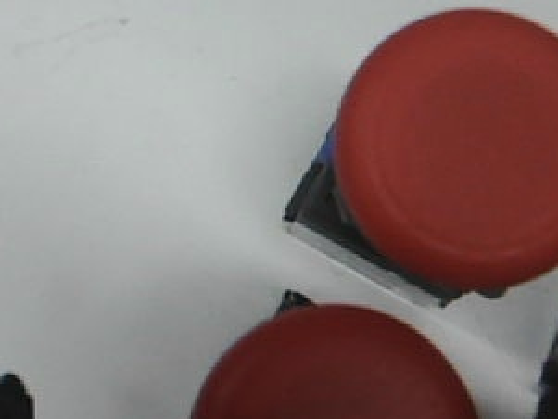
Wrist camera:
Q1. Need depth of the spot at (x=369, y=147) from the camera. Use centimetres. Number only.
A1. 12.1

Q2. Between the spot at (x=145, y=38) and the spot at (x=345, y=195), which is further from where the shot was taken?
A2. spot at (x=145, y=38)

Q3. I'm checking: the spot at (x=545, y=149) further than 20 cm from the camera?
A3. no

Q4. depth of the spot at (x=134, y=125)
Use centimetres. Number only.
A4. 19.4

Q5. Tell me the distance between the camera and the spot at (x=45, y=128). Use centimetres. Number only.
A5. 19.3

